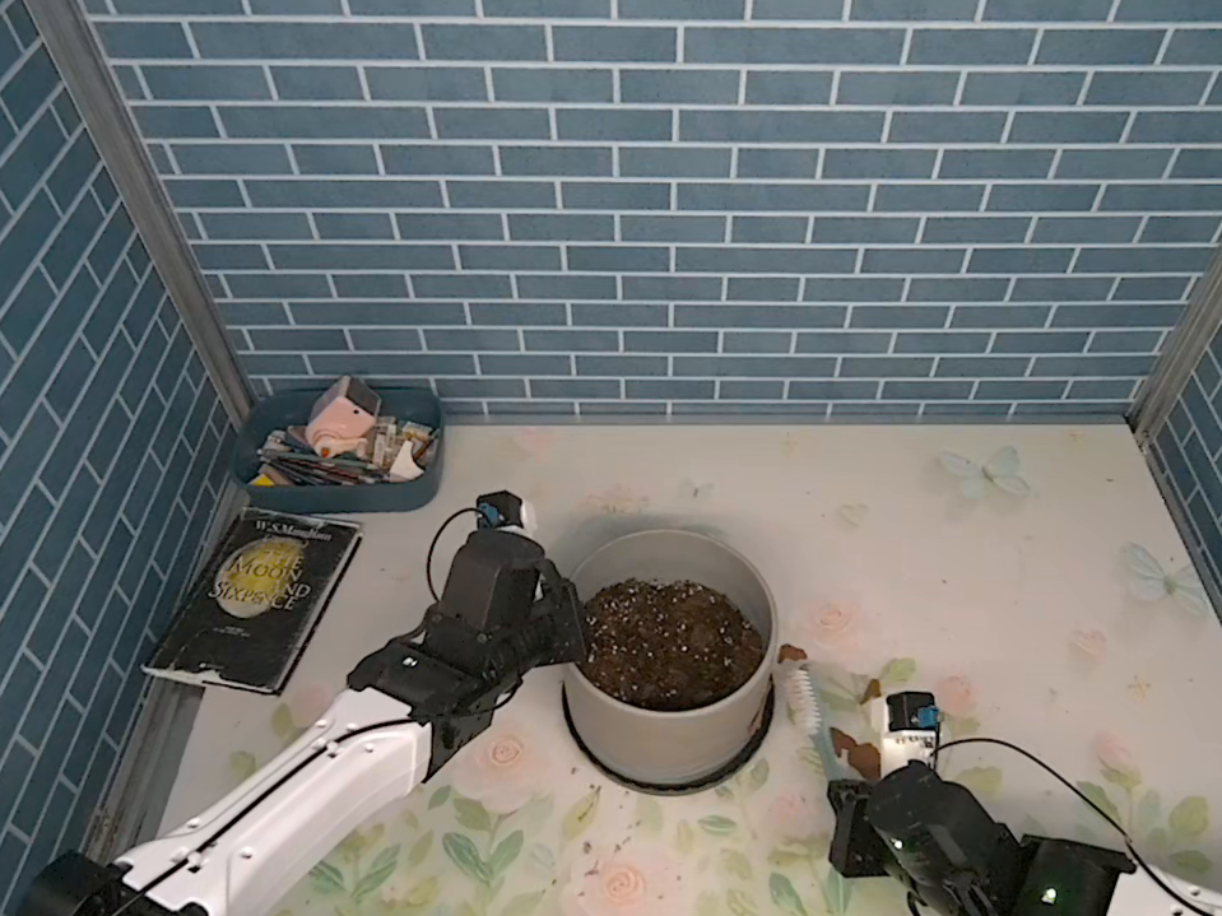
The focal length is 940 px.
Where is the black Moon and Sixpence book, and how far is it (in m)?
(250, 617), 1.026 m
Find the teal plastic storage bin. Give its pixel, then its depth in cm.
(297, 452), 116.4 cm
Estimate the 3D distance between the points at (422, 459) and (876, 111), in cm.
63.9
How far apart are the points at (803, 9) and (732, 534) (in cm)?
55.3
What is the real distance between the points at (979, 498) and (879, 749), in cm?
50.8
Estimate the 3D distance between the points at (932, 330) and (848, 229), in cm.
19.3
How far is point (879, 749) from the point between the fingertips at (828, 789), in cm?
10.3
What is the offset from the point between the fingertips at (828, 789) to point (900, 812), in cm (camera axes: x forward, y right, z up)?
-20.3, 1.3, 4.6
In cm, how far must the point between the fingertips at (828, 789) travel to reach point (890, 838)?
21.2
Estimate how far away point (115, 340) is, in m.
0.975
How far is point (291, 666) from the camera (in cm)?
99.7
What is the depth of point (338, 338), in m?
1.165
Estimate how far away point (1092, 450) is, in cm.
122.4
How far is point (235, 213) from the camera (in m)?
1.031
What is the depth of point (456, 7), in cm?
86.7
